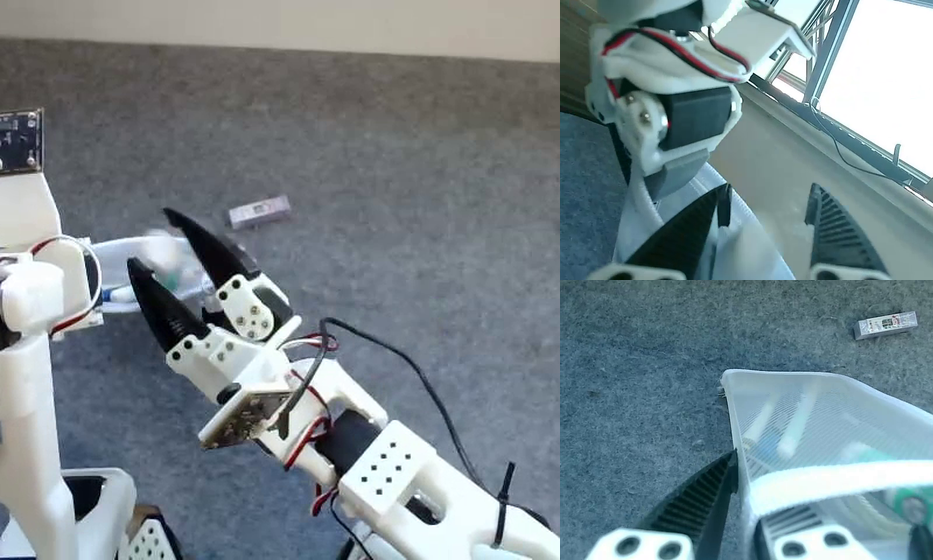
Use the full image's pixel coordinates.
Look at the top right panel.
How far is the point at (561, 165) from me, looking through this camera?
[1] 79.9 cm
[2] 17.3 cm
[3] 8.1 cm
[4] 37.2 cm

4

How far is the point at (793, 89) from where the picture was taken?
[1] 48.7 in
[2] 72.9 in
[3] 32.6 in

3

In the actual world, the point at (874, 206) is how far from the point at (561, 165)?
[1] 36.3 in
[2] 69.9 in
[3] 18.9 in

3

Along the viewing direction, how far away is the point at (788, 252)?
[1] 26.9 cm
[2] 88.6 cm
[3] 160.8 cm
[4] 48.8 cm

4

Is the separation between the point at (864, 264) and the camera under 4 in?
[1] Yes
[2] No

1

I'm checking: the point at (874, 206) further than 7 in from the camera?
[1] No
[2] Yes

2

